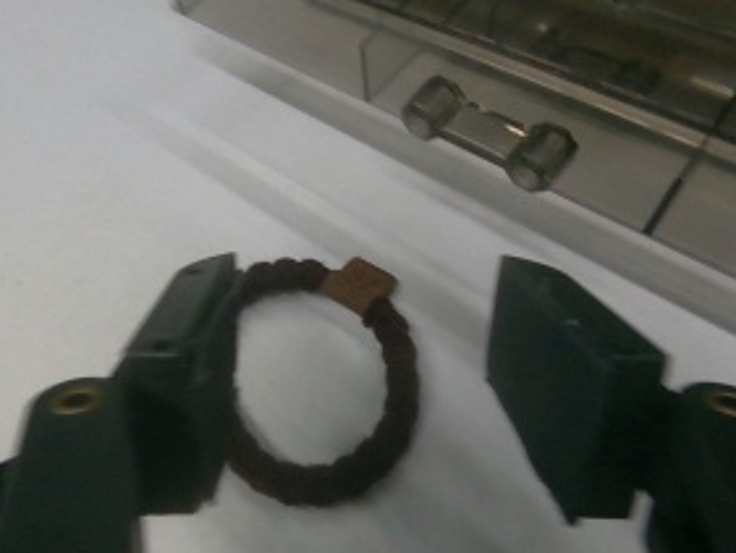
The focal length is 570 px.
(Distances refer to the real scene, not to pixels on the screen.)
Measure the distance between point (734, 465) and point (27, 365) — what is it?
156 mm

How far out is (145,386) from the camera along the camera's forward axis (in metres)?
0.07

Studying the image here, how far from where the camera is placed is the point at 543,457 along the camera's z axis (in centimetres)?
8.4

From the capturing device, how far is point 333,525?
0.13 meters

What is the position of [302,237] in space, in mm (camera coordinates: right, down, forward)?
(-20, -12, 167)

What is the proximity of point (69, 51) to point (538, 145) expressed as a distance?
7.87 inches

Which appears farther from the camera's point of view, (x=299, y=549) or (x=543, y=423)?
(x=299, y=549)

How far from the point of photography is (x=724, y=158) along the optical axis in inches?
3.83

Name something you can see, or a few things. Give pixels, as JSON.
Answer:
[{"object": "dark braided hair tie", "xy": [396, 378]}]

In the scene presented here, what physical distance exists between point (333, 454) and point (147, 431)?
0.234 feet

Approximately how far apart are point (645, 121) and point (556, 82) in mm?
16

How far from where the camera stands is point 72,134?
194 mm

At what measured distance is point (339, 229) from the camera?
0.17 metres

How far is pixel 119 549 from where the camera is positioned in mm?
47

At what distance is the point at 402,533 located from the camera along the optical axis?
0.410 ft

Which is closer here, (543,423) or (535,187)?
(543,423)

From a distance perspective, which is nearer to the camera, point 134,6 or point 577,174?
point 577,174

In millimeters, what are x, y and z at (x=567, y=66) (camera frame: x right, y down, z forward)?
(60, -64, 178)
